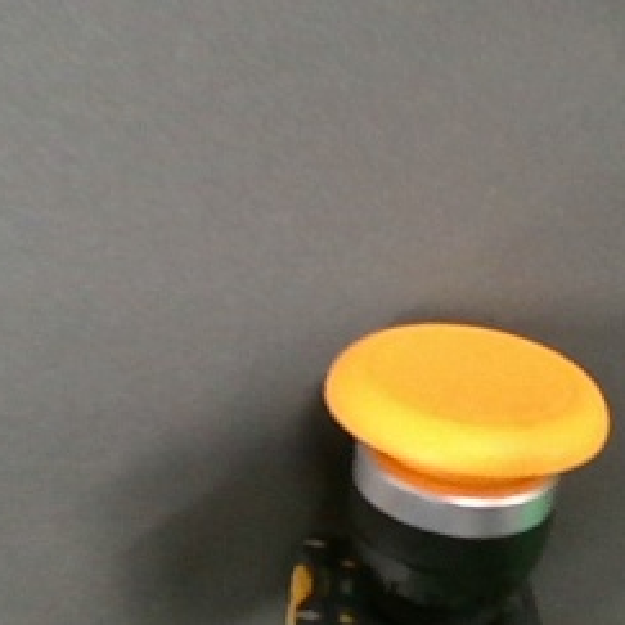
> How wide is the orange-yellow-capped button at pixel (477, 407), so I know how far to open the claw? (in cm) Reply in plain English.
The width across the orange-yellow-capped button at pixel (477, 407) works out to 3.7 cm.
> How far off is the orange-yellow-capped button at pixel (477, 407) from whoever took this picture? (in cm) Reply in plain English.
From the lens, the orange-yellow-capped button at pixel (477, 407) is about 13.1 cm away.
